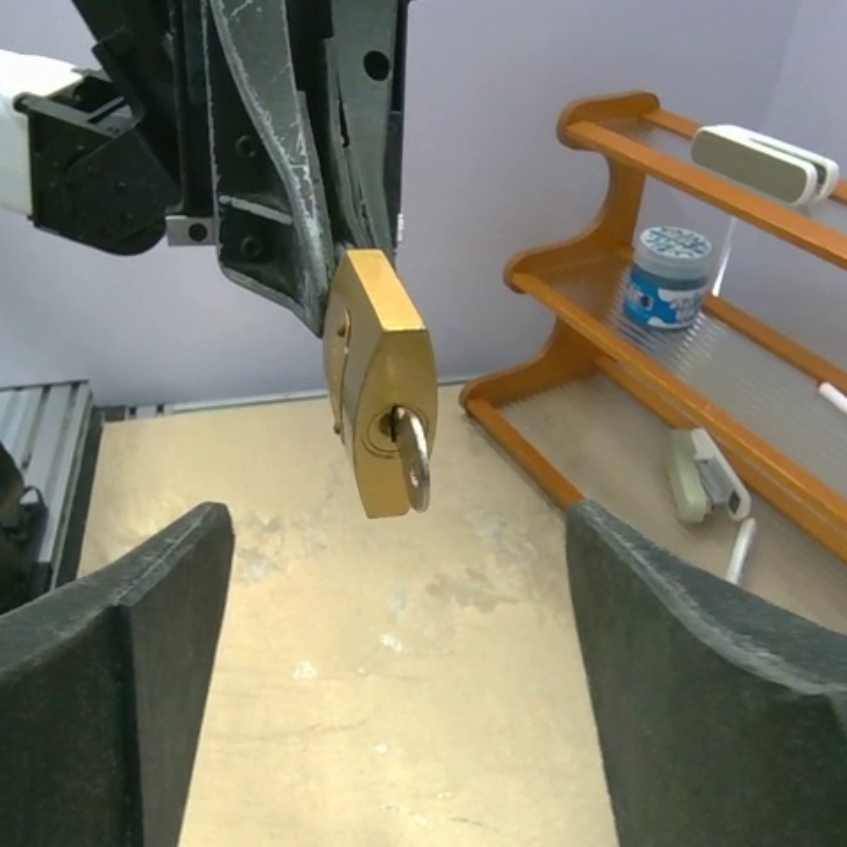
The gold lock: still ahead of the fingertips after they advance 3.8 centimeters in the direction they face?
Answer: No.
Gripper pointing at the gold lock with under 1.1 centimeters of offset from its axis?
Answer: No.
